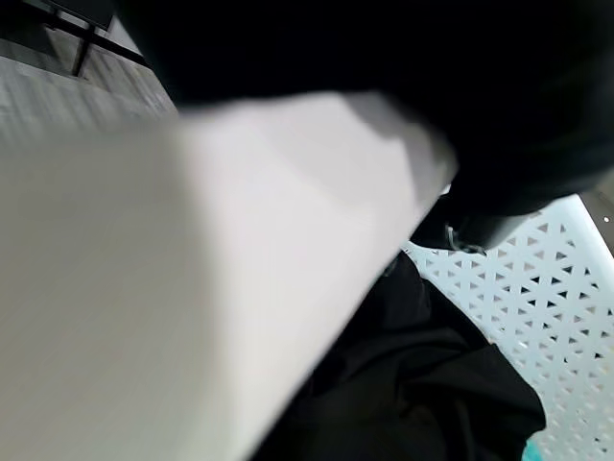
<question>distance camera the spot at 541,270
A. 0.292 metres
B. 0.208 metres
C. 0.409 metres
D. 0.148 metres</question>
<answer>B. 0.208 metres</answer>
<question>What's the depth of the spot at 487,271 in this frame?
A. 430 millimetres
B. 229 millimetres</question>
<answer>B. 229 millimetres</answer>
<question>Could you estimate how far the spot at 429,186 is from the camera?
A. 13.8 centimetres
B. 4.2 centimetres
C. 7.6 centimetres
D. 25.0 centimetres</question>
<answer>C. 7.6 centimetres</answer>
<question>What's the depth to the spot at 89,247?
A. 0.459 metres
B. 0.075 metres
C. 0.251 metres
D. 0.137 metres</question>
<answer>B. 0.075 metres</answer>
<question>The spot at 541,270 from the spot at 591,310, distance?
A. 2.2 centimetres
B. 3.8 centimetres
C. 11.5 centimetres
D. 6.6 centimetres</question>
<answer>B. 3.8 centimetres</answer>
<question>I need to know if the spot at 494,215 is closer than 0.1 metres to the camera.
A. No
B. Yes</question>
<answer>B. Yes</answer>
